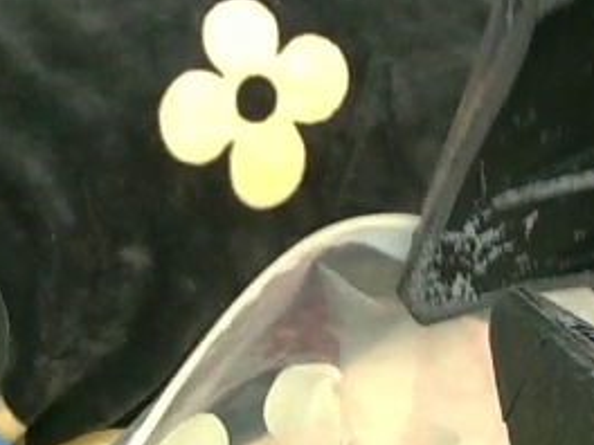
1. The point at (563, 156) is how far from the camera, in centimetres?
Around 16.7 cm.
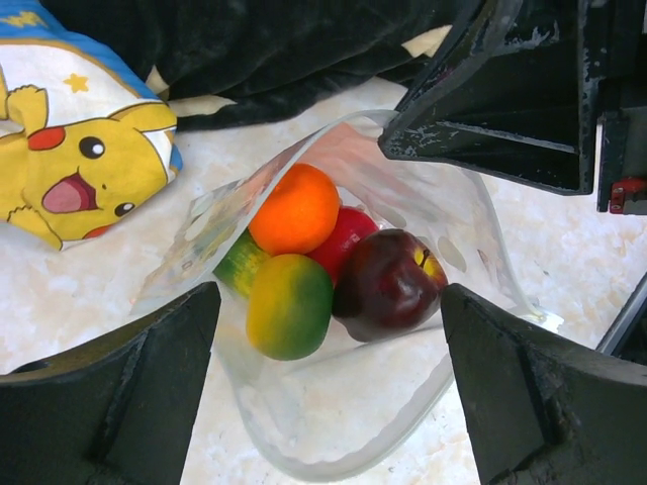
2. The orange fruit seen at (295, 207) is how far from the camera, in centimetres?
Around 27.7 cm.
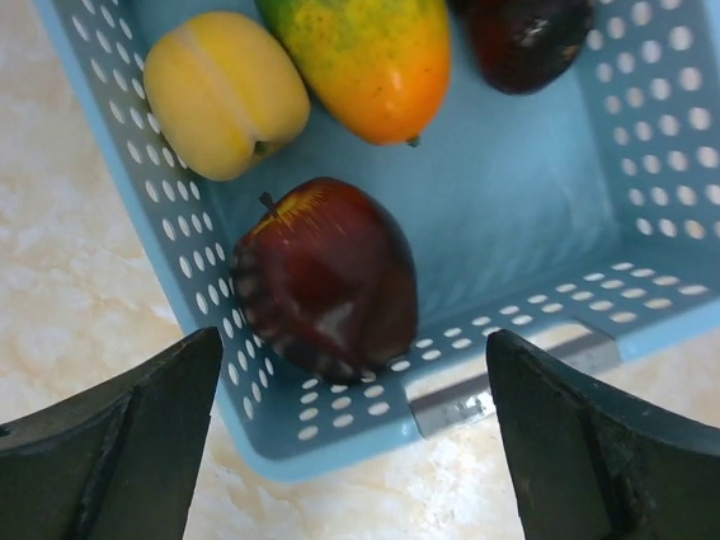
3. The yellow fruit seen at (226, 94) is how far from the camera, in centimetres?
Around 18.6 cm.
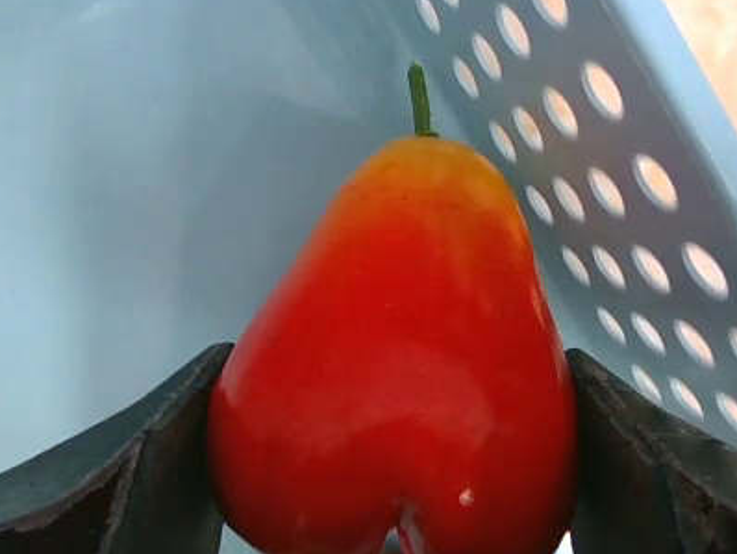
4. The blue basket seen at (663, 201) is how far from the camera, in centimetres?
Around 10.2 cm.
